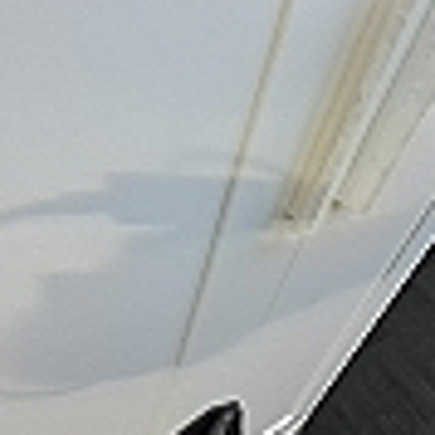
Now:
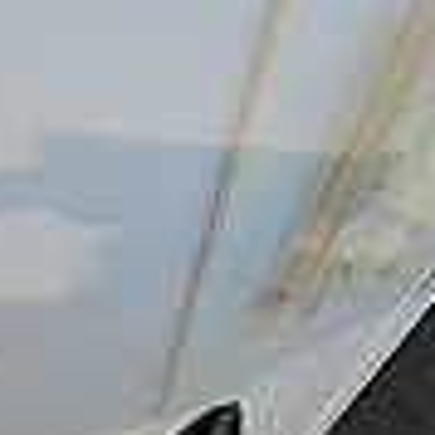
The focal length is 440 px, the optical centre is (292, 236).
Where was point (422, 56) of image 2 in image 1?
[382, 29]
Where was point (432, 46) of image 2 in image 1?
[388, 22]
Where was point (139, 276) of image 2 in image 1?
[192, 181]
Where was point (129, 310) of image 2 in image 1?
[182, 209]
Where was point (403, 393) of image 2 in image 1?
[393, 370]
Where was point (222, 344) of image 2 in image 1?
[240, 260]
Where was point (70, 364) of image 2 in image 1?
[141, 246]
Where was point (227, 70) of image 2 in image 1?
[257, 34]
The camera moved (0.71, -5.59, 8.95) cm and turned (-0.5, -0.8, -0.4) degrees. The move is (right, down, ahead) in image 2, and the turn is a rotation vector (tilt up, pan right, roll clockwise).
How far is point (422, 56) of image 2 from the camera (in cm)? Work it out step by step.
Match in image 1: (382, 29)
Lens distortion: small
Without the rotation = (382, 29) rotated by (0.5, 0.8, 0.4) degrees = (390, 24)
Parallax in x = 390 - 422 = -32 px
Pixels from centre = 390 - 292 = 98 px
Depth = (focal length × move right - pixels from centre × move ahead) / parallax = (440 × 0.71 - 98 × 8.95) / (-32) = (312.4 - 877.1) / (-32) = -564.7 / (-32) = 17.6 cm
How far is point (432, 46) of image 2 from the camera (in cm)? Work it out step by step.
Match in image 1: (388, 22)
Lens distortion: small
Without the rotation = (388, 22) rotated by (0.5, 0.8, 0.4) degrees = (396, 17)
Parallax in x = 396 - 432 = -36 px
Pixels from centre = 396 - 292 = 104 px
Depth = (focal length × move right - pixels from centre × move ahead) / parallax = (440 × 0.71 - 104 × 8.95) / (-36) = (312.4 - 930.8) / (-36) = -618.4 / (-36) = 17.2 cm
